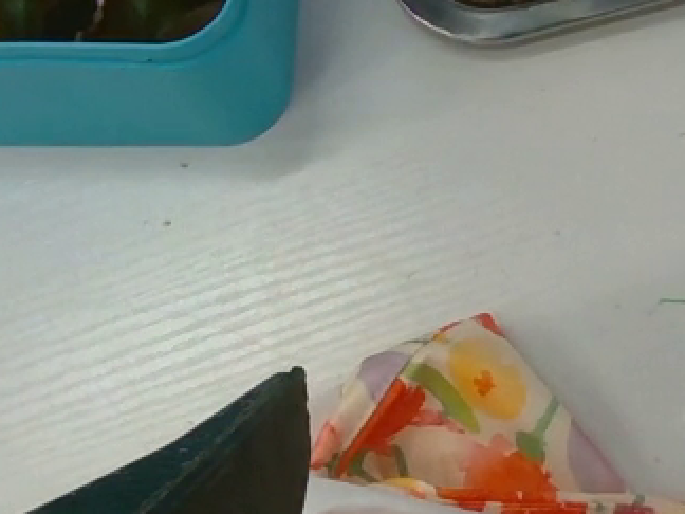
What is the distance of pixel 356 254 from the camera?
0.985ft

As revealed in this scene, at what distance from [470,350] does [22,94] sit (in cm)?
15.5

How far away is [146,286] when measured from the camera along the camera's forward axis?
31.0 centimetres

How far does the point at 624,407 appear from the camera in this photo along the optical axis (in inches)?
10.60

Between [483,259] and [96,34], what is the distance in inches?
5.33

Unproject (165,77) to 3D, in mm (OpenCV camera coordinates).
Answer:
(-49, -51, 276)

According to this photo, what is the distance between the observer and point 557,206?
0.29m

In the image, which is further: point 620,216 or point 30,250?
point 30,250

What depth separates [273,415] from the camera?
0.13m

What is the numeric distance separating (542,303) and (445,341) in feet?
0.14

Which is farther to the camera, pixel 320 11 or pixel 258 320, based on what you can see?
pixel 320 11

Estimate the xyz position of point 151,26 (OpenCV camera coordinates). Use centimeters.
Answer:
(-5.8, -7.2, 30.4)

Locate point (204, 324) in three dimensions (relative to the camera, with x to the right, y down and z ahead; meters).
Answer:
(-0.042, 0.022, 0.302)

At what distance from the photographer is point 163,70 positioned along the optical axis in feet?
0.89

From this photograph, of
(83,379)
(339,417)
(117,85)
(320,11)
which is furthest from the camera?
(320,11)

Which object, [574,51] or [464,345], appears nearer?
[464,345]

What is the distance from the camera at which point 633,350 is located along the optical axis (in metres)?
0.27

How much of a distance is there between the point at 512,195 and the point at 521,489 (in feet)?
0.32

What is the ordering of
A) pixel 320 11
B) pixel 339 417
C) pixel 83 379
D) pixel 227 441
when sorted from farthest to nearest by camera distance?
pixel 320 11
pixel 83 379
pixel 339 417
pixel 227 441

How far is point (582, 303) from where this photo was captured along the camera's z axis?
281 mm

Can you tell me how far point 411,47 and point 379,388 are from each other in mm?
128

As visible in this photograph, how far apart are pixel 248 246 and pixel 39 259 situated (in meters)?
0.07

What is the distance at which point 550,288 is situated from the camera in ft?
0.94
